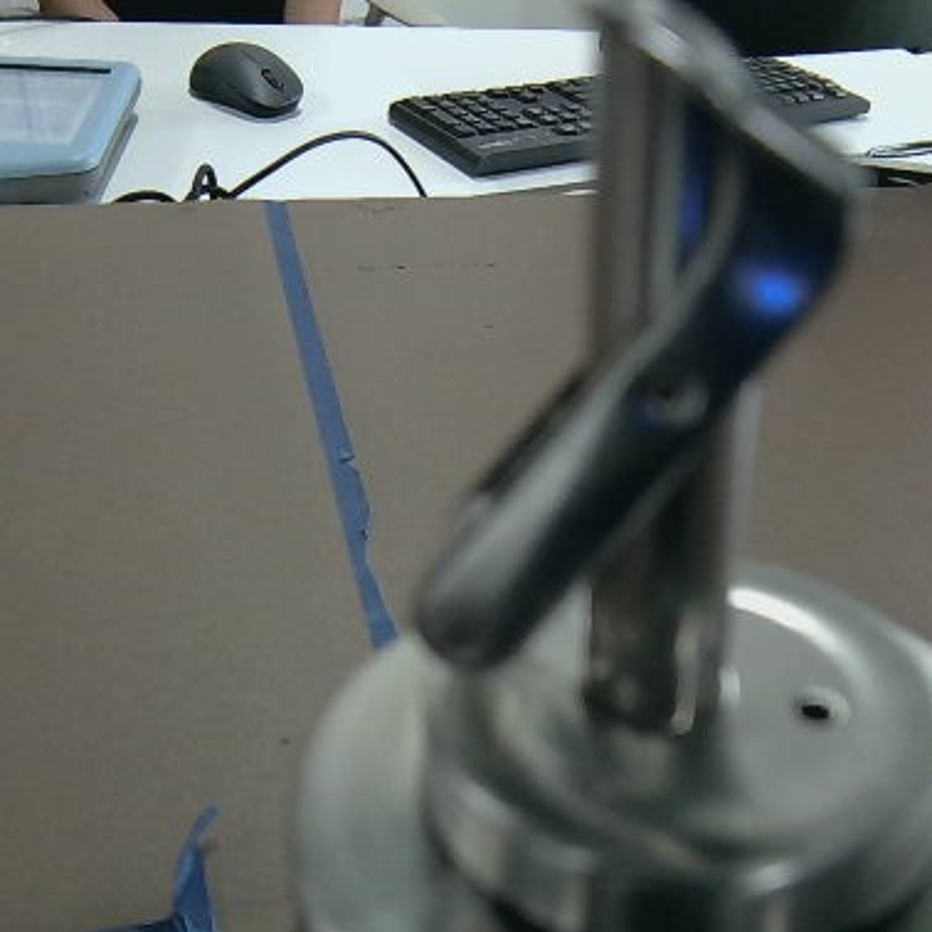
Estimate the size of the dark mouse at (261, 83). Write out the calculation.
Actual size ≈ 9.4 cm
Opposite edges: (197, 61), (299, 97)
Size in pixels = sqrt((299 - 197)^2 + (97 - 61)^2) = 108 px
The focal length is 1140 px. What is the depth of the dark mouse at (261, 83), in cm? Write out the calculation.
Distance from the camera = focal length * actual size / size in pixels = 1140 * 9.4 / 108 = 99.2 cm
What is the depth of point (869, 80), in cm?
115.6
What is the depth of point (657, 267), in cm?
11.1
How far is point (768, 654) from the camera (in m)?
0.142
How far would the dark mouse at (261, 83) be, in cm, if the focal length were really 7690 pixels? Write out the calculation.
Distance from the camera = focal length * actual size / size in pixels = 7690 * 9.4 / 108 = 669.3 cm
